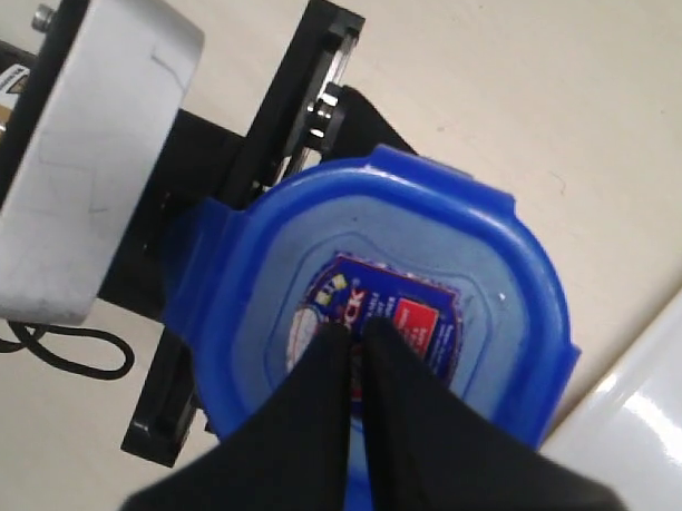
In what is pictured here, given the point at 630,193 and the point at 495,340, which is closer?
the point at 495,340

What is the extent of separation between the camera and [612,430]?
0.949 feet

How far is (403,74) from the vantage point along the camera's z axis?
302 mm

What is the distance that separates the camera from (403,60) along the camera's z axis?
0.991 ft

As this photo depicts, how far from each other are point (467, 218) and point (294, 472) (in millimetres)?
71

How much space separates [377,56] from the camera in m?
0.30

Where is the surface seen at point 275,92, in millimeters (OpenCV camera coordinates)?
(-16, -41, 135)

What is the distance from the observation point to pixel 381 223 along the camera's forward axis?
11.8 cm

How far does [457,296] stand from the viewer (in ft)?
0.39

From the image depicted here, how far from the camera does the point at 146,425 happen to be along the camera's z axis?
0.15 m

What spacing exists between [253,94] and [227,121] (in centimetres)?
2.2

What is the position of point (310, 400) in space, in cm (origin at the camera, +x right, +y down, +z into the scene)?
(-0.5, 2.1, 8.3)

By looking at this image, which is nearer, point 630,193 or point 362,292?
point 362,292

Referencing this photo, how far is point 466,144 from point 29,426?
0.29 meters

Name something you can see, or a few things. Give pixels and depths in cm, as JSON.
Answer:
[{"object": "tray", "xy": [648, 422], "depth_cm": 28.8}, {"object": "blue lid", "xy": [503, 277], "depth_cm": 11.9}]

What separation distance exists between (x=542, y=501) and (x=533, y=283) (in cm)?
7.1

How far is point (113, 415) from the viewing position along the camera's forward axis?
0.32m

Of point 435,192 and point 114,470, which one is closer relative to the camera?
point 435,192
